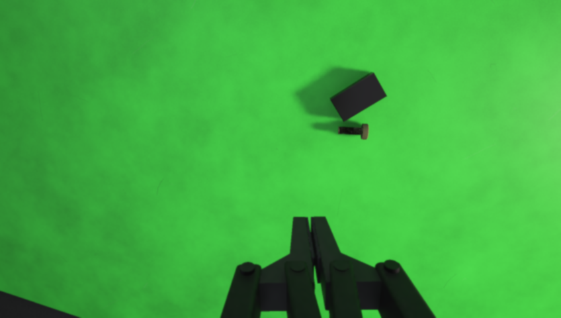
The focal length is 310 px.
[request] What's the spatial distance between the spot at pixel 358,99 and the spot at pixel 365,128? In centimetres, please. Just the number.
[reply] 2.7
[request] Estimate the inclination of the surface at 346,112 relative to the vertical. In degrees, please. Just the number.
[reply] 90
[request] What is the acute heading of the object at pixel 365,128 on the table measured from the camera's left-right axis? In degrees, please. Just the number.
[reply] 1
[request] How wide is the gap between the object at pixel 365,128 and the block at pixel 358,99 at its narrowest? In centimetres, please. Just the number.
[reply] 0.5
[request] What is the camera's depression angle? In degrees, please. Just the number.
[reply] 70
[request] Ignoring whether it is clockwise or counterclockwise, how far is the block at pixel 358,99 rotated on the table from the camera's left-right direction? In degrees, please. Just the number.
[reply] 34
